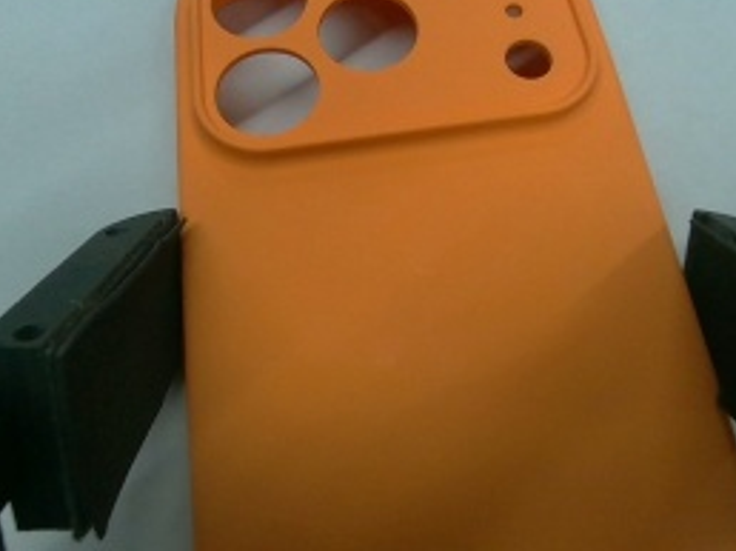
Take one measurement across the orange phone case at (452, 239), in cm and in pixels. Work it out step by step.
Physical span: about 6.6 cm
Opposite edges: (187, 249), (666, 231)
Span in pixels = sqrt((666 - 187)^2 + (249 - 231)^2) = 479 px
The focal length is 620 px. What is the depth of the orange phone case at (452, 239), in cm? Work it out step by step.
Depth = focal length * physical span / span in pixels = 620 * 6.6 / 479 = 8.5 cm
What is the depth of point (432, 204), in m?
0.086
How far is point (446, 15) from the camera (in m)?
0.094
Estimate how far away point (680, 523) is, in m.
0.075
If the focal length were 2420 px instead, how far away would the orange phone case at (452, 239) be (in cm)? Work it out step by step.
Depth = focal length * physical span / span in pixels = 2420 * 6.6 / 479 = 33.3 cm
